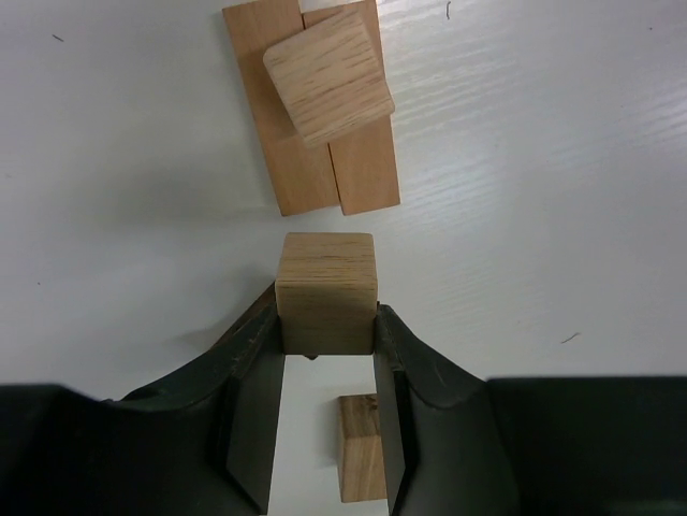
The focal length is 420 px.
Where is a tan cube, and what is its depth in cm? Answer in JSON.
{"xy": [325, 285], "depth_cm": 12.3}
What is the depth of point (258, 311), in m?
0.199
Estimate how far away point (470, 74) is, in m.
0.164
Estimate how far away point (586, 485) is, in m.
0.029
